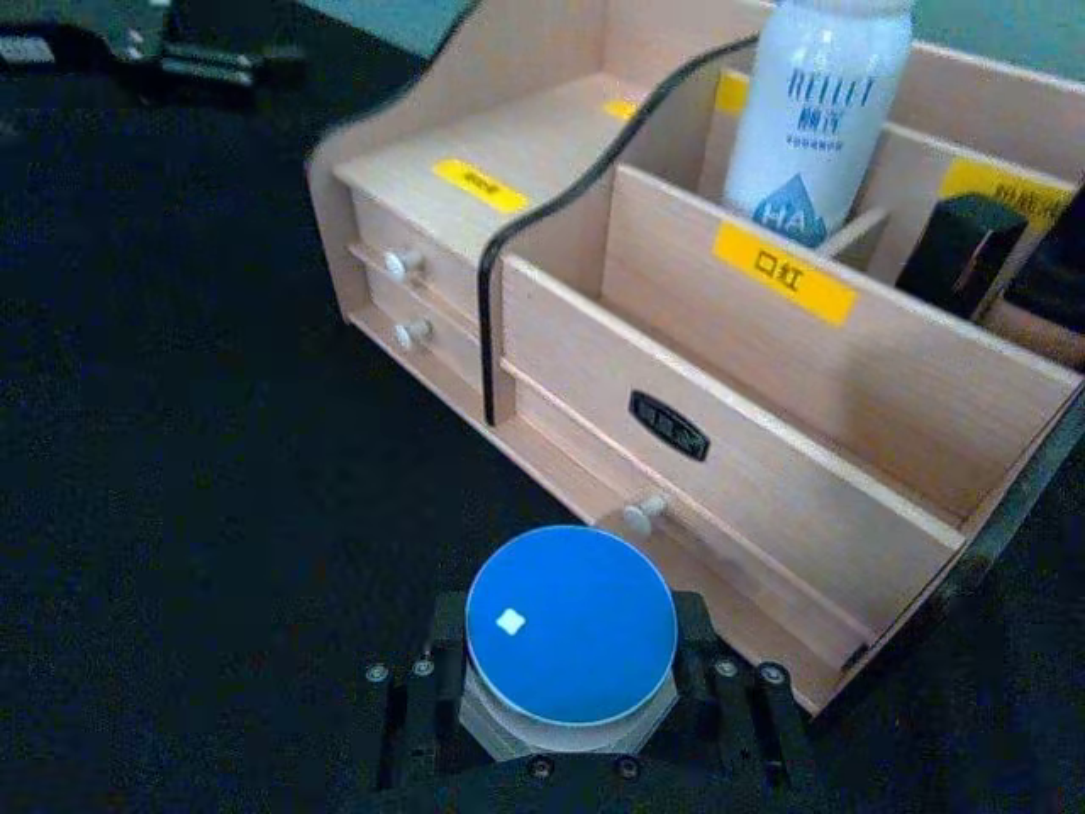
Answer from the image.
Which one is less deep in the scene, the white bottle or the blue lid?
Between the white bottle and the blue lid, the one that comes first in depth is the blue lid.
Before I do anything, I need to know how wide the blue lid is.
The estimated width of the blue lid is 4.7 centimetres.
